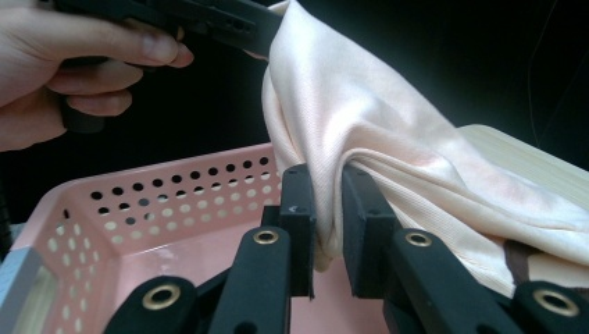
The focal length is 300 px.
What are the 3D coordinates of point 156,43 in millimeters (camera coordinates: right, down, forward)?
(-72, -64, 158)

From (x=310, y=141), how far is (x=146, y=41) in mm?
113

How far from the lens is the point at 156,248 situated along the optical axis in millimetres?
277

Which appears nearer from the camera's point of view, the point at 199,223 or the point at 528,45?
the point at 199,223

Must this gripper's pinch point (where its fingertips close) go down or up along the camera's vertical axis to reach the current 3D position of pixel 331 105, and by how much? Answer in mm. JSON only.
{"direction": "up", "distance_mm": 30}

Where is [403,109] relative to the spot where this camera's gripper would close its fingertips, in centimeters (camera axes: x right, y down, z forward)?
(4.0, -3.2, 2.2)

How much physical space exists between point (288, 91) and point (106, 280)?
23.1cm

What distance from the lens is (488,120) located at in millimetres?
1397

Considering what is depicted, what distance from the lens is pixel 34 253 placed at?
175 millimetres

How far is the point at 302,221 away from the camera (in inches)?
2.90

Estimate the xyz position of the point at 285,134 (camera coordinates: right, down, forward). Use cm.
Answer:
(-0.3, -1.2, 11.6)

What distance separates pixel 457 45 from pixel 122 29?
52.73 inches

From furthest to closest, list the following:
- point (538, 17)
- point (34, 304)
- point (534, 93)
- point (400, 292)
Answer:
1. point (534, 93)
2. point (538, 17)
3. point (34, 304)
4. point (400, 292)

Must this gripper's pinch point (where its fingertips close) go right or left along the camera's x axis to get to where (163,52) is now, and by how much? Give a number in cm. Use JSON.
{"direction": "left", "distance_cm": 7.9}

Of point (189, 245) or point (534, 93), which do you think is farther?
point (534, 93)

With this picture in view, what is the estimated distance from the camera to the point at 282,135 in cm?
11.5

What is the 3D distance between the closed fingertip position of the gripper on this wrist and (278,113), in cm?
3.5

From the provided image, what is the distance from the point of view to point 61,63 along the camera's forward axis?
0.166 m

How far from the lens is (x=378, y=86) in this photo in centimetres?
13.8

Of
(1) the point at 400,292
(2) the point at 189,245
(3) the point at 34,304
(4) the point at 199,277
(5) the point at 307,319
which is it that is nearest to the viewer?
(1) the point at 400,292

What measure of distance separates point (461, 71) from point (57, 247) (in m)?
1.437

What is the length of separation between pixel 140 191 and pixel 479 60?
1.449m

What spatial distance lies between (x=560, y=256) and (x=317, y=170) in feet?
0.400

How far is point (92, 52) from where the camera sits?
152mm

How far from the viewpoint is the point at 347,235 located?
0.276 feet

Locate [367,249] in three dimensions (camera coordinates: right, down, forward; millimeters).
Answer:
(18, 20, 73)

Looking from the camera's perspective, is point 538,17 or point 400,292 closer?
point 400,292
